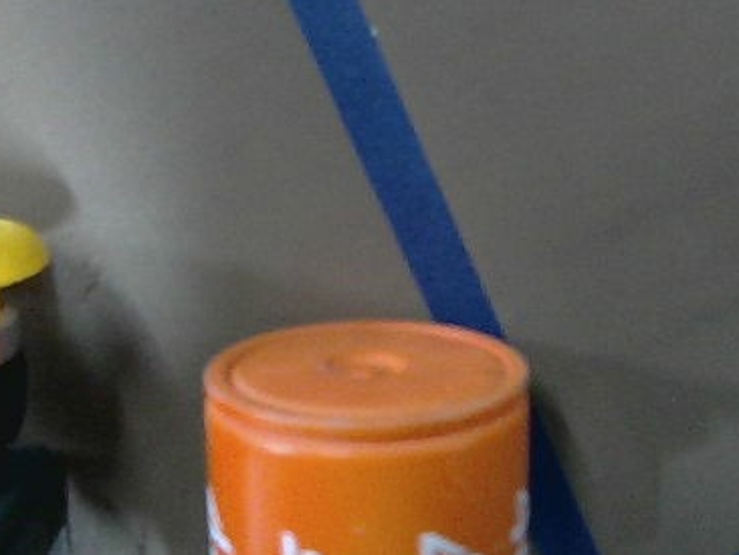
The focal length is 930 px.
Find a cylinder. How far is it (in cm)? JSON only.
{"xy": [368, 438], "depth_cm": 11.8}
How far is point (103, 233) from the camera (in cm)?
15.3
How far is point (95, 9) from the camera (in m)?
0.145
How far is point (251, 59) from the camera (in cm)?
14.9
